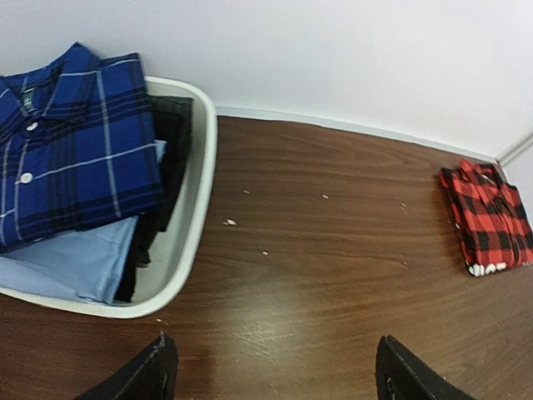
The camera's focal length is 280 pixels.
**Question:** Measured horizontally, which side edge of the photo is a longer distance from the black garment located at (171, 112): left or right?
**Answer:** Right

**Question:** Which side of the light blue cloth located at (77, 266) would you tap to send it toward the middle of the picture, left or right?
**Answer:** Left

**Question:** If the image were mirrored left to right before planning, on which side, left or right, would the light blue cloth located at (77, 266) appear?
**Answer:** Right

